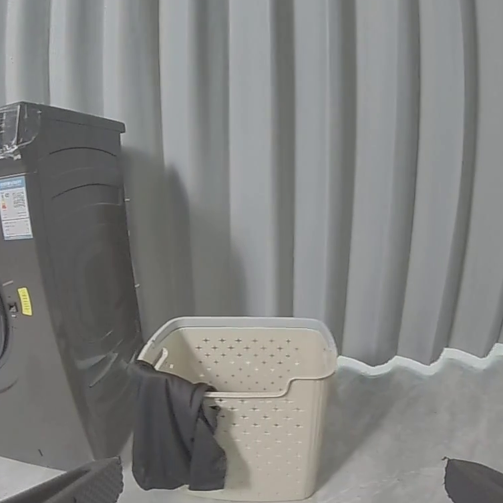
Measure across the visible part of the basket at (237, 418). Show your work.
Actual size: about 42.2 cm
Edges: (236, 500), (239, 318)
Size in the image = sqrt((239 - 236)^2 + (500 - 318)^2) = 182 px
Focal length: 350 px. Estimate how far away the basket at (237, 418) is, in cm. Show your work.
Distance from the camera = focal length * actual size / size in the image = 350 * 42.2 / 182 = 81.2 cm
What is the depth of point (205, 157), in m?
1.01
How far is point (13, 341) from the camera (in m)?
0.62
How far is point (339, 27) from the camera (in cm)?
85.2
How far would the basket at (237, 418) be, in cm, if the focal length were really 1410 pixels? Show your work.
Distance from the camera = focal length * actual size / size in the image = 1410 * 42.2 / 182 = 326.9 cm
